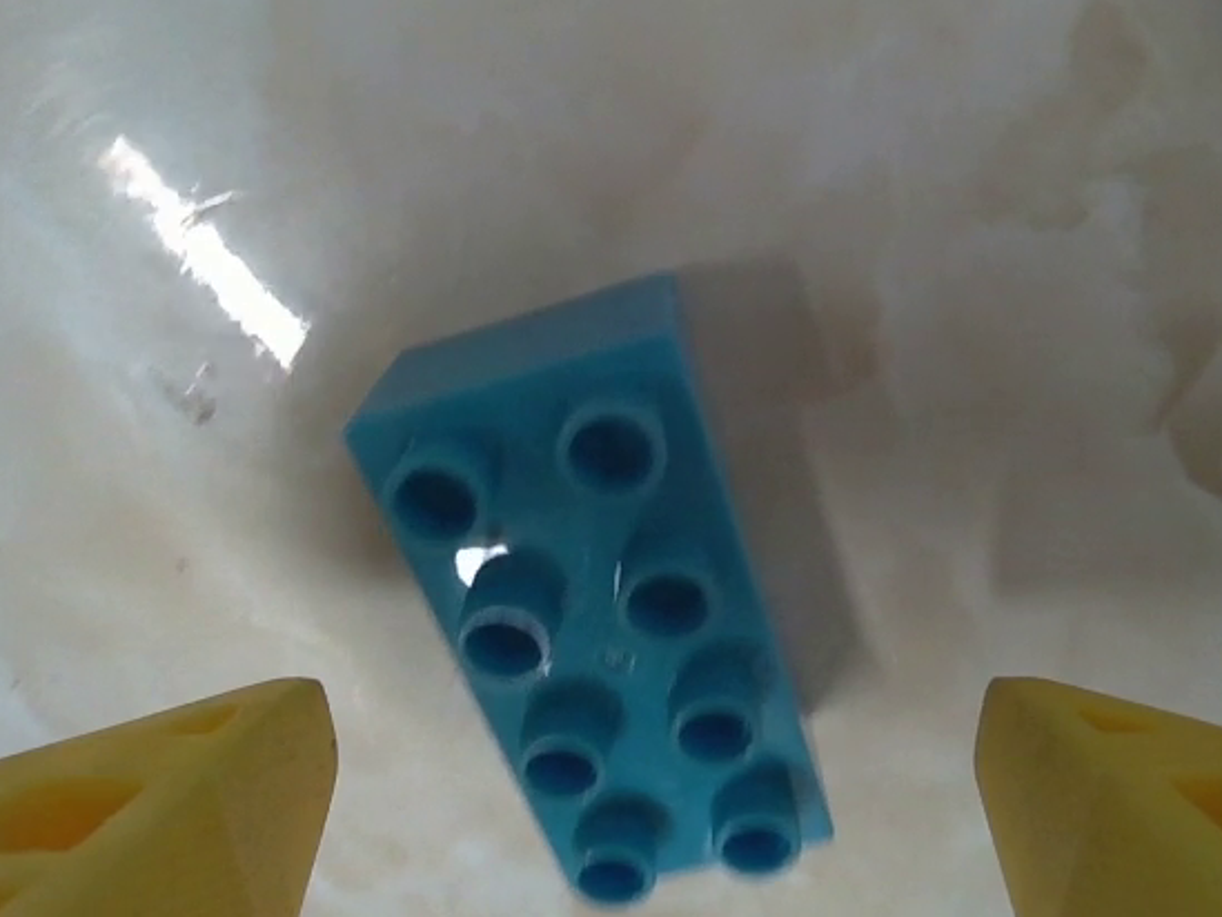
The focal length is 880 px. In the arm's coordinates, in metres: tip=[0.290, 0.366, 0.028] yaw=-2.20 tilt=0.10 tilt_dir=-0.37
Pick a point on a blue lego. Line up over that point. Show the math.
Blue lego: at (539, 461)
Where the gripper would land: (656, 723)
Error right in the picture ≈ -0.010 m
Error up in the picture ≈ 0.032 m
Picture right, in the arm's axes = (cos(yaw), sin(yaw)) = (cos(-2.20), sin(-2.20)) = (-0.589, -0.808)
Picture up, in the arm's axes = (-sin(yaw), cos(yaw)) = (0.808, -0.589)
Move = error right · picture right + error up · picture up = -0.010 · (-0.589, -0.808) + 0.032 · (0.808, -0.589) = (0.032, -0.011) m
Target = tip + move = (0.290, 0.366) + (0.032, -0.011) = (0.322, 0.355) m
Length of the move = √(0.032² + (-0.011)²) = 0.034 m
Lined up to begin with (within 0.02 m)? 0.034 ≥ 0.02, so no
